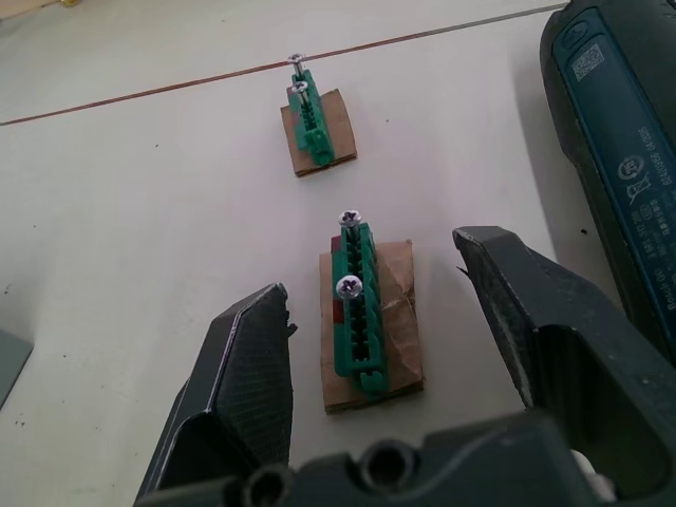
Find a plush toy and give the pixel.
Not in this picture.
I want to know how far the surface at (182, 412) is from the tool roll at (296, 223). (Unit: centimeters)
No tool roll in this image.
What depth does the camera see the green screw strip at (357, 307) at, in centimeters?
10.3
